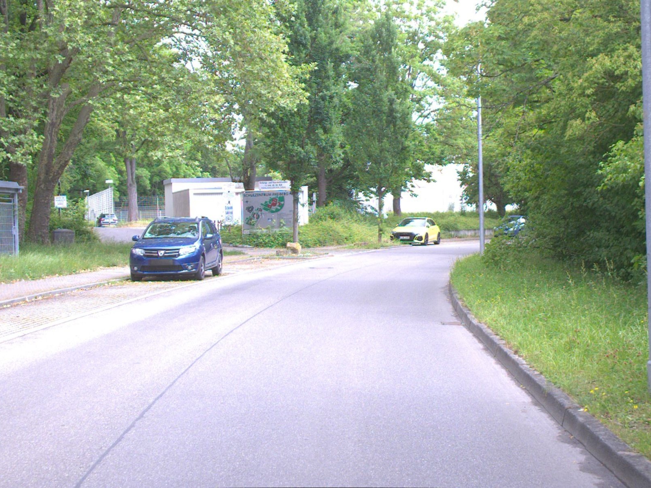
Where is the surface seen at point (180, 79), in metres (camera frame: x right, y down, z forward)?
(-4.35, -4.92, 41.90)

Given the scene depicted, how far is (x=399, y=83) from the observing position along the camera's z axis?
66.2 meters

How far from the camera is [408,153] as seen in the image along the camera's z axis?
65.9m

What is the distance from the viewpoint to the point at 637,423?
9.68 m

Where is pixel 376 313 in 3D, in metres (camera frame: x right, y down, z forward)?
(0.83, 1.12, 22.70)

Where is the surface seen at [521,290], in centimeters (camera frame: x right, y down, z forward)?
(313, 75, 2232)

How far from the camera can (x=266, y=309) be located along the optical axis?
2350cm

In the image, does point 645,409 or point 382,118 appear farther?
point 382,118

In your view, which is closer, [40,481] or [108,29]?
[40,481]

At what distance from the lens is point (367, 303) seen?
25.6m

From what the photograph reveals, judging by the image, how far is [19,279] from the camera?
103 ft

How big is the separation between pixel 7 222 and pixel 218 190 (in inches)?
1504

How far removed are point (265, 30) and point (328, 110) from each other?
5.38m

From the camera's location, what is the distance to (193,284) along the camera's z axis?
1222 inches

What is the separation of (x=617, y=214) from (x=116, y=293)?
33.2 feet

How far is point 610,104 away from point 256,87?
27.0 meters

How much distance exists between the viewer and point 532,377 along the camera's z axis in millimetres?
13112

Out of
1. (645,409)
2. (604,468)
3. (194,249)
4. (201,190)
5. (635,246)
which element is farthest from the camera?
(201,190)

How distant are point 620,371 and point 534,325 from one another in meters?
4.03

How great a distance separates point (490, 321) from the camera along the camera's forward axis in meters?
19.1

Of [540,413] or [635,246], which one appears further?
[635,246]

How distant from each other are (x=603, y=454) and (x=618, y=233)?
726 inches

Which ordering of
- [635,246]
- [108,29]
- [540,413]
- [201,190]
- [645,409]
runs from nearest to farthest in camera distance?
[645,409] → [540,413] → [635,246] → [108,29] → [201,190]
